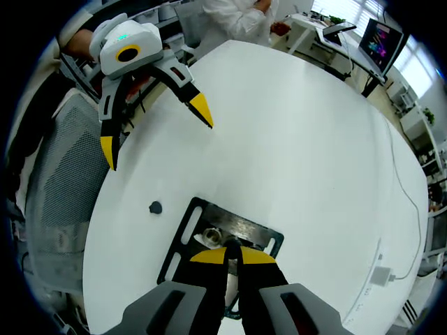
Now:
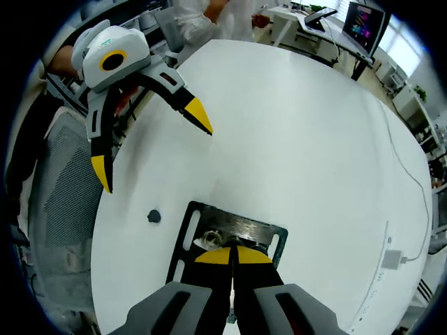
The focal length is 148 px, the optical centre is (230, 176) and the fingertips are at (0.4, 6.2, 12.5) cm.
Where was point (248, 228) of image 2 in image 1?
[248, 229]
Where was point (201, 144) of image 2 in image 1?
[206, 140]
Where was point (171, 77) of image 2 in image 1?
[180, 71]
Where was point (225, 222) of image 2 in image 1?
[227, 222]
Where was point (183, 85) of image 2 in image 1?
[190, 80]
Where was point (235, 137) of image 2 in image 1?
[239, 137]
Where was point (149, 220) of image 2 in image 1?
[150, 211]
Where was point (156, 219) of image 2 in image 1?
[158, 210]
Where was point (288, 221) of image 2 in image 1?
[284, 226]
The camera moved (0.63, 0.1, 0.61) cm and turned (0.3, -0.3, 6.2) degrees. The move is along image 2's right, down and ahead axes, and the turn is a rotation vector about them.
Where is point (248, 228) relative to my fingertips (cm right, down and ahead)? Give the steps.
Match in image 1: (248, 229)
Lens distortion: small
With the camera's turn undone = (248, 229) rotated by (-0.3, 0.3, -6.2) degrees = (254, 228)
Shift in x = 254 - 248 = 6 px, too small to triangulate
Estimated depth ≈ 14.0 cm
Right of the camera ≈ 1.9 cm
Down from the camera ≈ 5.1 cm
Offset = (right, down, depth) - fingertips = (1.9, 5.1, 14.0) - (0.4, 6.2, 12.5) = (1.5, -1.1, 1.5) cm
Would the fingertips close on that exact spot? maybe
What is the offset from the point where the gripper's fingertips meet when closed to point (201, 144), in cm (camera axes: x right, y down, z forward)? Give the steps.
Match in image 1: (206, 140)
Lens distortion: small
With the camera's turn undone = (206, 140) rotated by (-0.3, 0.3, -6.2) degrees = (203, 144)
Shift in x = 203 - 201 = 2 px, too small to triangulate
Estimated depth ≈ 21.4 cm
Right of the camera ≈ -4.3 cm
Down from the camera ≈ -4.9 cm
Offset = (right, down, depth) - fingertips = (-4.3, -4.9, 21.4) - (0.4, 6.2, 12.5) = (-4.7, -11.1, 8.9) cm
Would the fingertips close on that exact spot? no
